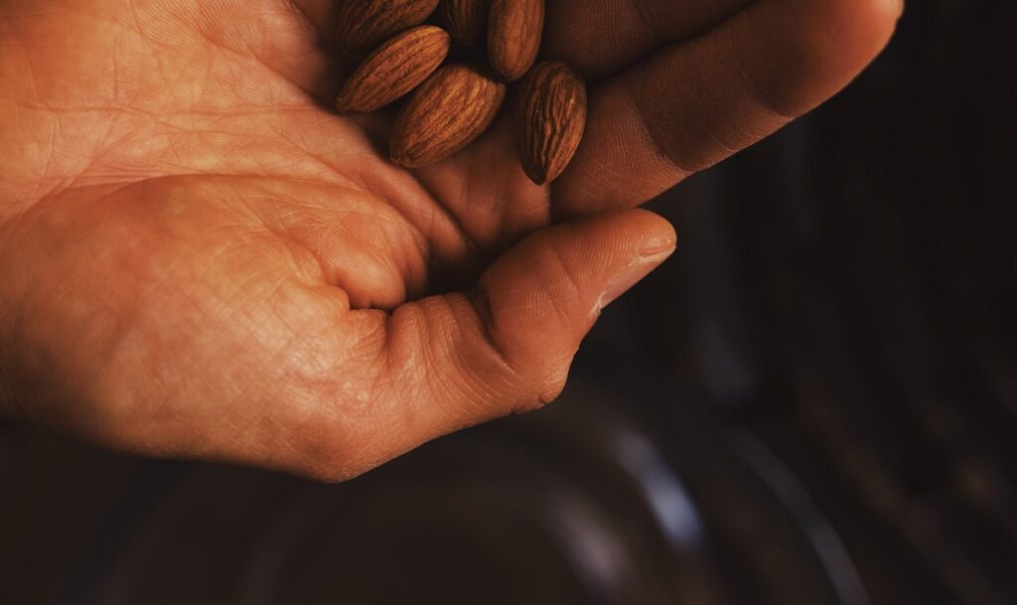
**Quick check: how far is the almond @ column 550, row 120 from pixel column 810, row 49? A rough figure will do. Write numbers in words.**
Two inches.

**What depth would a depth sensor at the camera report for the almond @ column 550, row 120? A rough figure will do. Write numbers in words.**
Ten inches.

**Report the point-to-point distance between pixel column 54, row 391 and pixel column 653, row 73. A rough figure will do. Write numbers in words.**
Five inches.

**How far off is pixel column 653, row 73 from whoever took this picture? A rough figure will do. Write numbers in words.**
Ten inches.

**What distance is pixel column 810, row 49 from the camera at? A rough figure will do. Write numbers in words.**
Nine inches.

